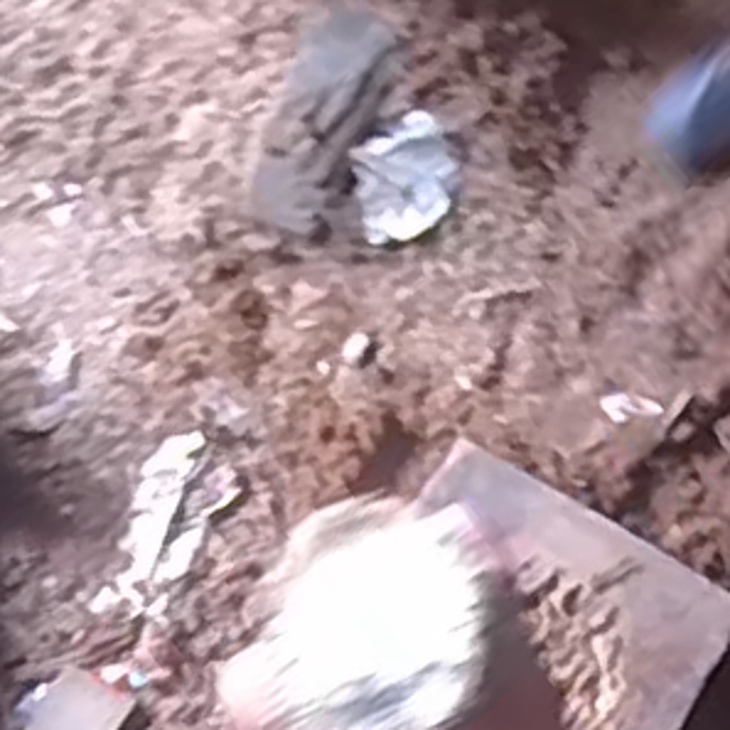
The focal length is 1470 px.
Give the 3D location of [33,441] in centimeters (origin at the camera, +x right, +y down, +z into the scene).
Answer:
(-15.7, 3.7, 70.5)

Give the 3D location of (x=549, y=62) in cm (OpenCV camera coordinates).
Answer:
(8.8, -14.4, 70.0)

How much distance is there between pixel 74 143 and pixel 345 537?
0.467 meters

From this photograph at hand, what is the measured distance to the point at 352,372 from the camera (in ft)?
2.252

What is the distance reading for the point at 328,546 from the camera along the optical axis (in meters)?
0.327

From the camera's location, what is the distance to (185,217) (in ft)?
2.343

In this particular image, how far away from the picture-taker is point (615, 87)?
0.710m

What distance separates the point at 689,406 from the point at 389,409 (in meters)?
0.135

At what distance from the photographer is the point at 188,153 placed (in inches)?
28.48

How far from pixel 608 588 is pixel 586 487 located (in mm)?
68

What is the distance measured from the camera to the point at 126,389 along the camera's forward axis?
70.7 centimetres

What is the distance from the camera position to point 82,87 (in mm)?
753

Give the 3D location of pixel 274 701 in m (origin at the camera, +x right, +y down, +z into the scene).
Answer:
(-0.019, 0.072, 0.314)

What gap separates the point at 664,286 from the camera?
0.668 meters

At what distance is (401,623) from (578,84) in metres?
0.451

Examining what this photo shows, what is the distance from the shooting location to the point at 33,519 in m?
0.687

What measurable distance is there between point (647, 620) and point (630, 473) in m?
0.082
